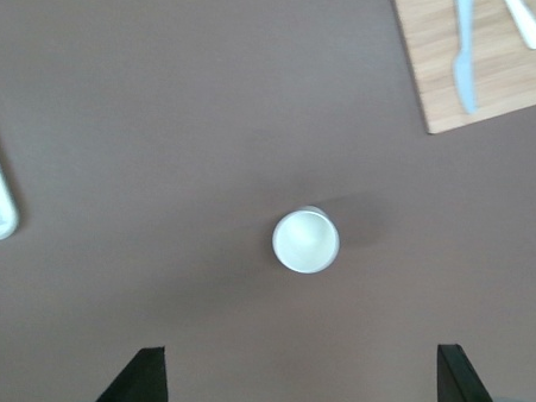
From the fingertips, the distance to the cup comes to 16 inches.
